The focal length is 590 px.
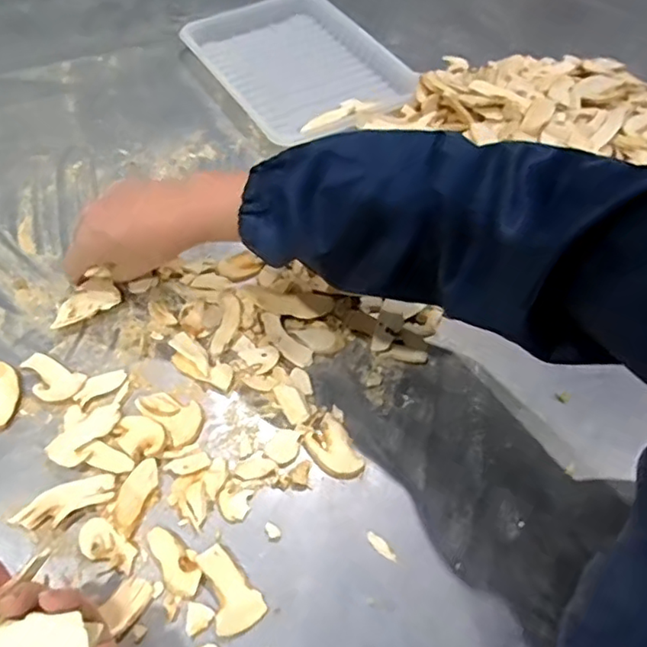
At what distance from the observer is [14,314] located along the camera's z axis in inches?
18.63

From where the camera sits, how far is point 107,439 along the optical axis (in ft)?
1.376

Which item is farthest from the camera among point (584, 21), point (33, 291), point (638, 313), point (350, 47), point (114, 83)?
point (584, 21)

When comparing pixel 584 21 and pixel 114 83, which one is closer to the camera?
pixel 114 83

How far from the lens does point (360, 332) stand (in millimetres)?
495

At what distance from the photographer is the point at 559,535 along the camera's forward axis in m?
0.422

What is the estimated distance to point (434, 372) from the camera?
1.586ft

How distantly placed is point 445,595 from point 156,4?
0.786m

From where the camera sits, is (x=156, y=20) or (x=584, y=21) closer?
(x=156, y=20)

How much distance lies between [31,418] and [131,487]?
98mm

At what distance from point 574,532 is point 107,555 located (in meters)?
0.308

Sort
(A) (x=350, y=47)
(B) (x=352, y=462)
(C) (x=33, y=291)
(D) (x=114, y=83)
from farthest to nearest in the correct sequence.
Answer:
(A) (x=350, y=47) → (D) (x=114, y=83) → (C) (x=33, y=291) → (B) (x=352, y=462)

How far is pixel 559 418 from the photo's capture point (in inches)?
18.60

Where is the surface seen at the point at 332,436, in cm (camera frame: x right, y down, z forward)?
(0.5, 8.1, 44.0)

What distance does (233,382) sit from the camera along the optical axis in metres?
0.459

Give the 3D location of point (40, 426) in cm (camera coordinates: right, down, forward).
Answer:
(-20.8, 7.5, 42.4)

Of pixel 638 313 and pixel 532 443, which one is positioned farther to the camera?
pixel 532 443

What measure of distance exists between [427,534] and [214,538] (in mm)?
141

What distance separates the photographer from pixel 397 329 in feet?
1.600

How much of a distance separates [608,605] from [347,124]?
1.617ft

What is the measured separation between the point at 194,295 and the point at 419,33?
0.493 m

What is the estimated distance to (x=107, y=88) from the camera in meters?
0.656

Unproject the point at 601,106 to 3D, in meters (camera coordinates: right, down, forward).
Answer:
(0.292, -0.231, 0.633)
